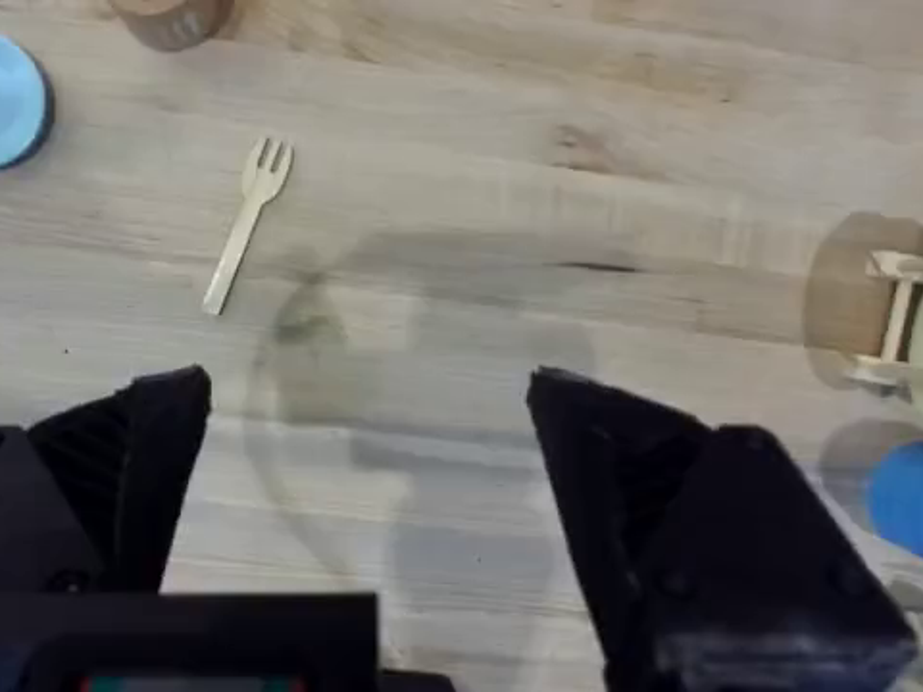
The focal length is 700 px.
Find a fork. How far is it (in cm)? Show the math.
Location: (270, 160)
Edge pixels: (212, 313), (277, 141)
Size in the image = √((277 − 212)² + (313 − 141)²) = 184 px
Real size ≈ 11.2 cm
Distance from the camera = focal length × real size ÷ size in the image = 700 × 11.2 ÷ 184 = 42.6 cm
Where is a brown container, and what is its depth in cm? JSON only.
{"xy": [172, 29], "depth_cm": 39.0}
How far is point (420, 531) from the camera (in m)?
0.453
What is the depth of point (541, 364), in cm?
44.7
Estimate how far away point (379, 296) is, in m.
0.439
